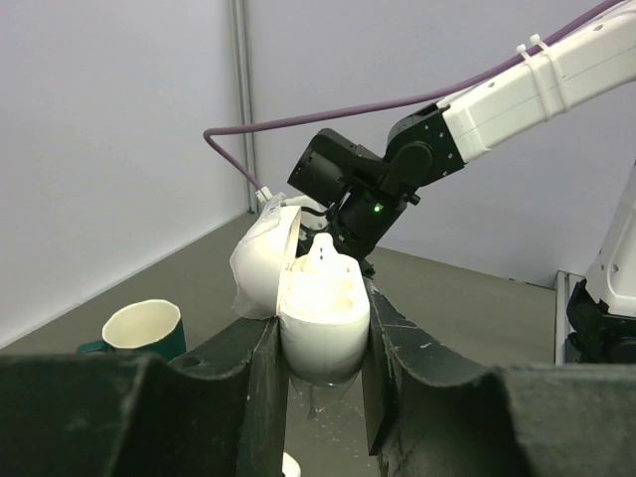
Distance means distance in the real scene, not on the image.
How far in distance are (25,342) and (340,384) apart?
2.157ft

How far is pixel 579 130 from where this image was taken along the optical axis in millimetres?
637

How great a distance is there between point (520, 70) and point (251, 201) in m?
0.791

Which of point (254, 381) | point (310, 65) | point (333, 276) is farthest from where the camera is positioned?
point (310, 65)

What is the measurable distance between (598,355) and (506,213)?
37.7 cm

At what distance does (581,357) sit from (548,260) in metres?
0.326

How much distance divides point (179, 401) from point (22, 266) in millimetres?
701

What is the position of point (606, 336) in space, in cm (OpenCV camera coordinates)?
(30.2, 10.4, 40.9)

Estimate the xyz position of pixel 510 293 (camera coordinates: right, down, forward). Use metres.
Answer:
(0.332, 0.097, 0.685)

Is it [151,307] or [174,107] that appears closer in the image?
[151,307]

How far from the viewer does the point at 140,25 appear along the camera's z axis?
66.3 centimetres

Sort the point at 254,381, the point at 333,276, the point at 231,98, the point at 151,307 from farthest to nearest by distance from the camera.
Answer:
the point at 231,98, the point at 151,307, the point at 333,276, the point at 254,381

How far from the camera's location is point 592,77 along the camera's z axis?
1.033ft

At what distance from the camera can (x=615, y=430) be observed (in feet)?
0.097

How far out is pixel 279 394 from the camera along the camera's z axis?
0.108 meters

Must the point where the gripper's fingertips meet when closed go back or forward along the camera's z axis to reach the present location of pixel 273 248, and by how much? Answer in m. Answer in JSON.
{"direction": "back", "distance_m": 0.051}

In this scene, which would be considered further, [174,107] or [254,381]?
[174,107]

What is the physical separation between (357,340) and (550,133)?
2.324ft

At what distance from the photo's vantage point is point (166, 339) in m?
0.423

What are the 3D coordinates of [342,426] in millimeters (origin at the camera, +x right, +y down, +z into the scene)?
(22, 219, 450)

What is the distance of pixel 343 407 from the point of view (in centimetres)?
47.2

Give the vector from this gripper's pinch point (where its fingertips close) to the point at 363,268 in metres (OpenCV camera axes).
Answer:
(0.049, 0.017, 0.331)

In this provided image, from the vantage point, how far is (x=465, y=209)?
78.1 cm

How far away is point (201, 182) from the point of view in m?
0.874

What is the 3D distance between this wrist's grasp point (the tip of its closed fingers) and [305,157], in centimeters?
26.4

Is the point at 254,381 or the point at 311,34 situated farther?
the point at 311,34

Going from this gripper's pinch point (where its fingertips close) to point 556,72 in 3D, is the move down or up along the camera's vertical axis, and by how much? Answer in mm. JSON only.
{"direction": "up", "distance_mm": 157}
